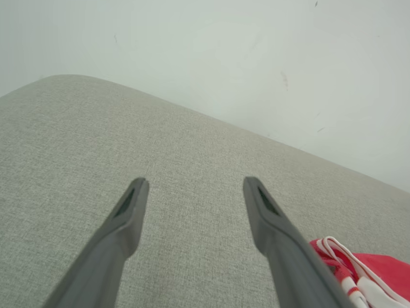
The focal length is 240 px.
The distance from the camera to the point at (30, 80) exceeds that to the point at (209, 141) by 22.6 cm.
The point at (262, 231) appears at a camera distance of 8.1 cm.
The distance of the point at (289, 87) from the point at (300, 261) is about 57.3 cm.
